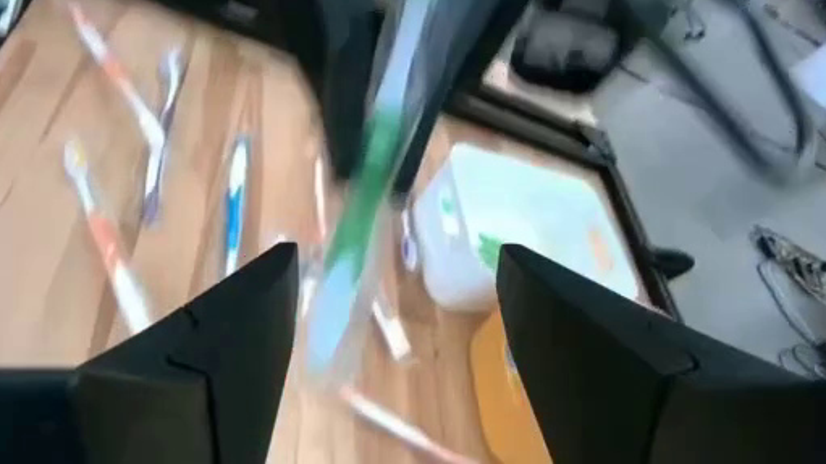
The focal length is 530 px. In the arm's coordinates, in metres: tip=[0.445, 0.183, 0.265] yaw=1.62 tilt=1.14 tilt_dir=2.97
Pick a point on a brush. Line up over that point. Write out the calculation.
Brush: pixel (382, 159)
Going straight down, the gripper lands: below the image
Offset right in the image ≈ 0.002 m
Offset up in the image ≈ 0.038 m
Image right, in the arm's axes = (cos(yaw), sin(yaw)) = (cos(1.62), sin(1.62)) = (-0.049, 0.999)
Image up, in the arm's axes = (-sin(yaw), cos(yaw)) = (-0.999, -0.049)
Move = offset right · image right + offset up · image up = 0.002 · (-0.049, 0.999) + 0.038 · (-0.999, -0.049) = (-0.038, 0.000) m
Goal = tip + move = (0.445, 0.183) + (-0.038, 0.000) = (0.407, 0.183) m
Distance to move = √((-0.038)² + 0.000²) = 0.038 m
Lined up already (within 0.02 m)? 0.038 ≥ 0.02, so no
